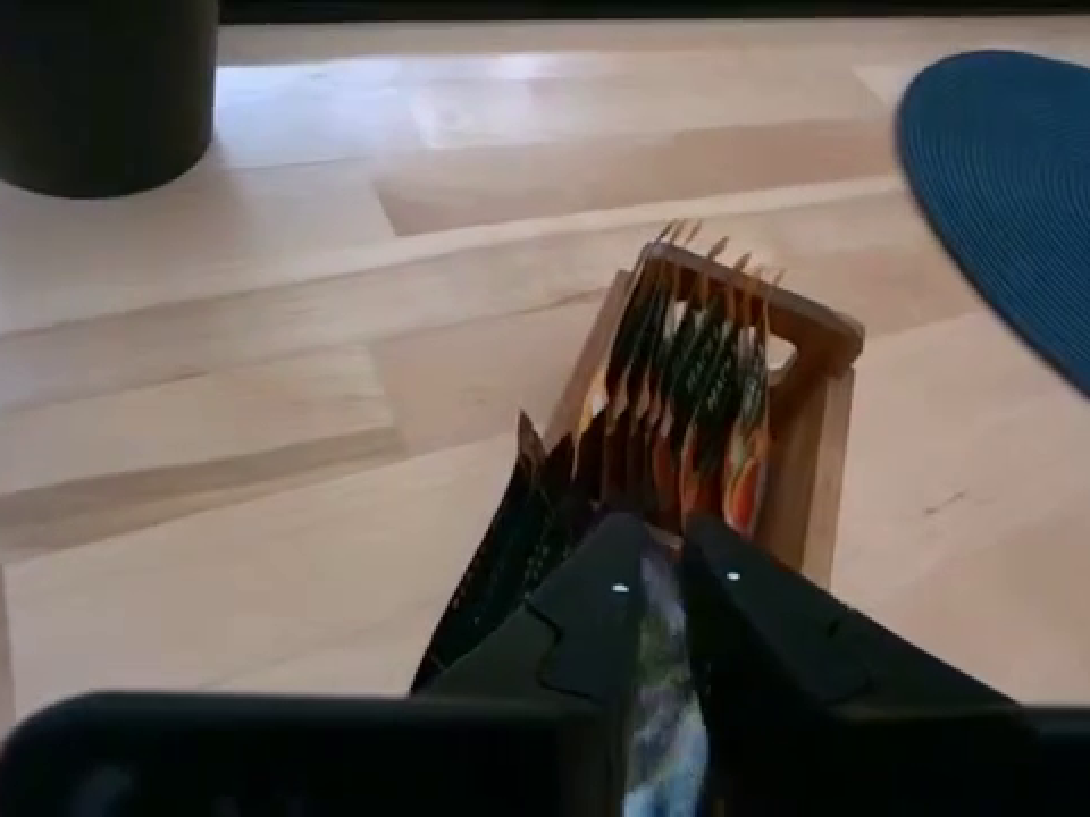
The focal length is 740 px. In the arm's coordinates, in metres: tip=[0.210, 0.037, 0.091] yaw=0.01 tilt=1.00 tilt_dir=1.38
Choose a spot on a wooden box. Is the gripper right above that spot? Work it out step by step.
Wooden box: at (811, 432)
Spot straight below the gripper: (486, 714)
Gap right in the picture ≈ 0.079 m
Gap up in the picture ≈ 0.071 m
Picture right, in the arm's axes = (cos(yaw), sin(yaw)) = (cos(0.01), sin(0.01)) = (1.000, 0.010)
Picture up, in the arm's axes = (-sin(yaw), cos(yaw)) = (-0.010, 1.000)
Move = gap right × picture right + gap up × picture up = 0.079 × (1.000, 0.010) + 0.071 × (-0.010, 1.000) = (0.078, 0.072) m
Target = tip + move = (0.210, 0.037) + (0.078, 0.072) = (0.288, 0.109) m
Length of the move = √(0.078² + 0.072²) = 0.106 m
Lined up (within 0.02 m)? 0.106 ≥ 0.02, so no
